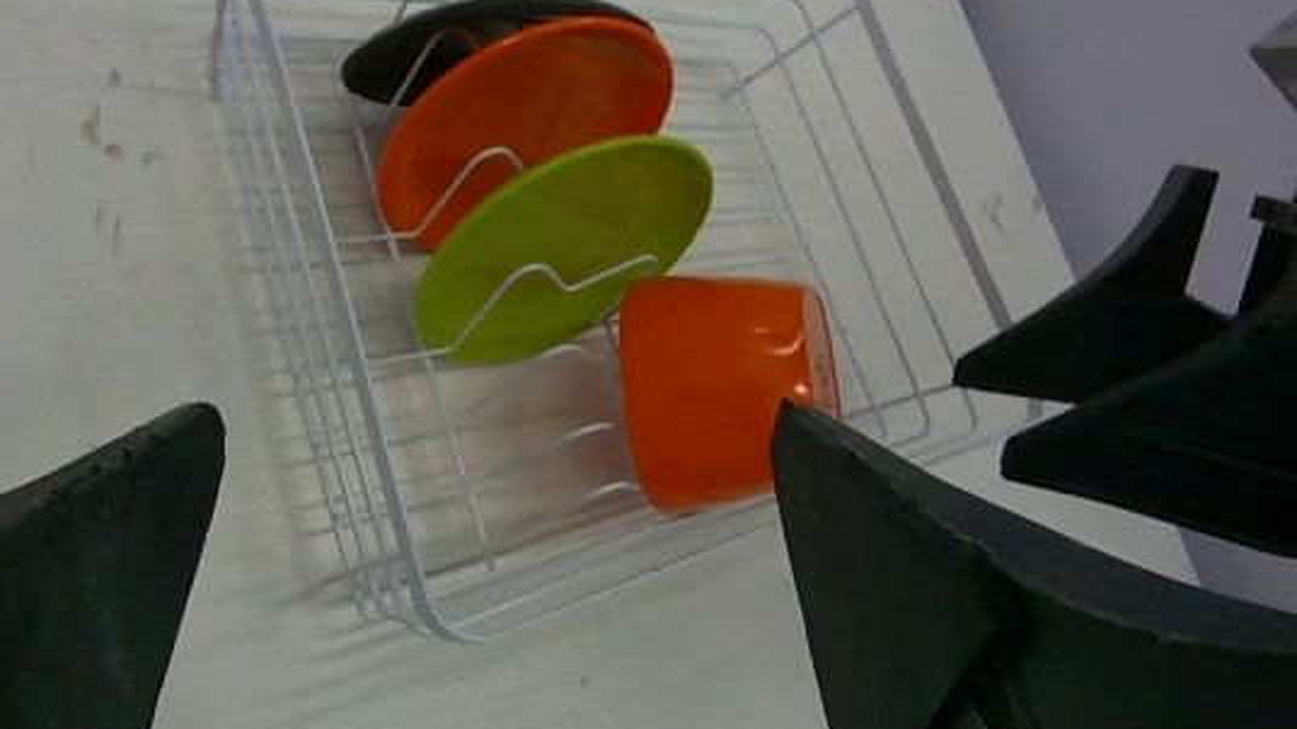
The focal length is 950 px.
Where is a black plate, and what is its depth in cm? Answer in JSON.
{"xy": [373, 69], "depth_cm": 41.7}
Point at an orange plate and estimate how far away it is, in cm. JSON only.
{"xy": [557, 88], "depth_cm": 41.8}
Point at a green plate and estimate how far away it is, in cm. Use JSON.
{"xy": [615, 202], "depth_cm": 40.3}
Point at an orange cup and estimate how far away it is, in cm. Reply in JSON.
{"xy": [712, 349], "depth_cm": 39.2}
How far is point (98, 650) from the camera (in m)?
0.11
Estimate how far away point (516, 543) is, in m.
0.45
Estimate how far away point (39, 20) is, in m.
0.41
